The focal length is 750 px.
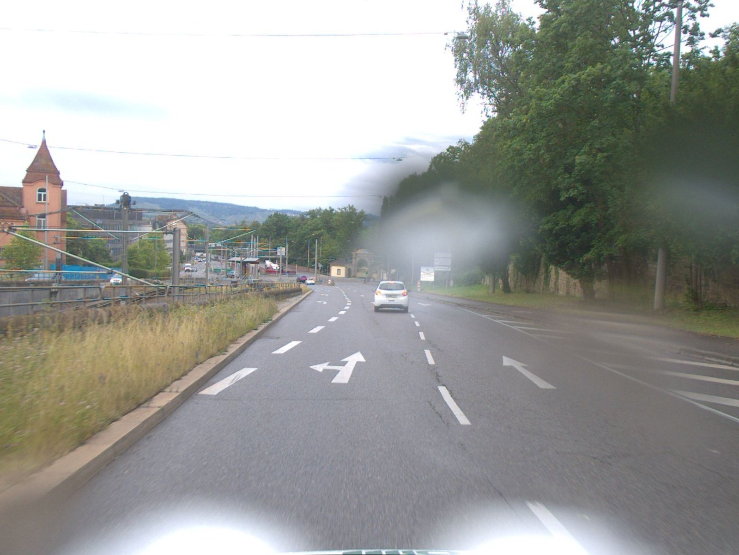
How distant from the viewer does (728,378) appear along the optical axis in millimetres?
12773

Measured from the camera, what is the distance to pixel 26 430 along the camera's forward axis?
602cm

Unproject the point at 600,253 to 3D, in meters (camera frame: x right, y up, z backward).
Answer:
(10.47, 1.06, -33.86)

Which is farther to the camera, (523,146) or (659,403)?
(523,146)

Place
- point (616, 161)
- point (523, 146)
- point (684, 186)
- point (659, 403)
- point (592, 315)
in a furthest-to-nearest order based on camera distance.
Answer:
point (523, 146) > point (616, 161) > point (592, 315) > point (684, 186) > point (659, 403)

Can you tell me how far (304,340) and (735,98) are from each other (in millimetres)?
14459

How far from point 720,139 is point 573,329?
7.15 metres

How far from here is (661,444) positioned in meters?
7.30

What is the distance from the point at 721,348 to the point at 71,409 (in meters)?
14.7

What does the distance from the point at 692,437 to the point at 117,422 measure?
227 inches

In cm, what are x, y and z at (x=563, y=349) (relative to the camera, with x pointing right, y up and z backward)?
(470, -166, -1808)

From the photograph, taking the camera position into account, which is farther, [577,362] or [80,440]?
[577,362]

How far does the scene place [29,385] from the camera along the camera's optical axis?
22.4 ft

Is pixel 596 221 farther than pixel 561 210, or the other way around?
pixel 561 210

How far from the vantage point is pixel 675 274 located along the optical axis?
33.6 meters

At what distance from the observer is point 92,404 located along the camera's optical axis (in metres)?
7.17

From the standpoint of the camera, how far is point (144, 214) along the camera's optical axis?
146 feet

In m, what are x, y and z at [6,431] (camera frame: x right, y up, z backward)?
(-2.76, -1.12, -5.66)

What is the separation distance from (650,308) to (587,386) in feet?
69.1

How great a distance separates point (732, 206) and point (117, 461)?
63.7 ft

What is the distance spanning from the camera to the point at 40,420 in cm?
623

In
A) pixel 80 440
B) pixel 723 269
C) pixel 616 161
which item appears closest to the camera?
pixel 80 440

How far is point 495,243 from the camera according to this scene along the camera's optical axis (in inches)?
2117
